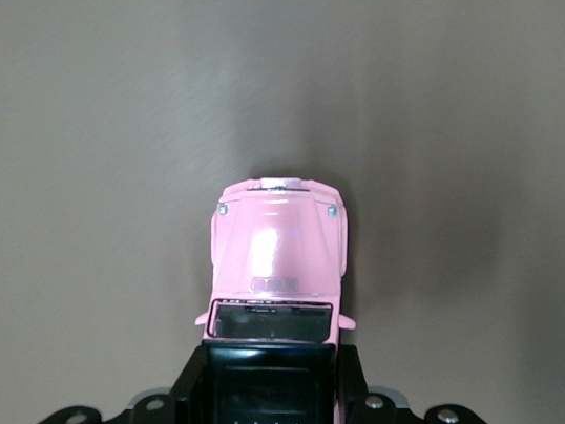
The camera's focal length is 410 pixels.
Prompt: Estimate the distance between the camera and pixel x=215, y=150. (Unit: mm)
Response: 188

Prompt: Compute the depth of pixel x=173, y=367 in camera coordinates. (Unit: mm)
Response: 203

Prompt: What's the camera depth reading for pixel x=149, y=308? (Unit: mm)
Response: 200

Prompt: Along the viewing direction, how far away is pixel x=279, y=148? (Unit: mm)
Response: 186

Prompt: Could you estimate how far pixel x=123, y=168 is from the camera? (Unit: mm)
Response: 191

Prompt: How far from the camera would you say pixel x=549, y=220 is? (Unit: mm)
Response: 185

Prompt: How far do you reckon pixel x=123, y=168 is from pixel x=384, y=304? (Unit: mm)
Response: 139

Prompt: Checking: how far is pixel x=384, y=304 from my camera right now? (Unit: mm)
Response: 194

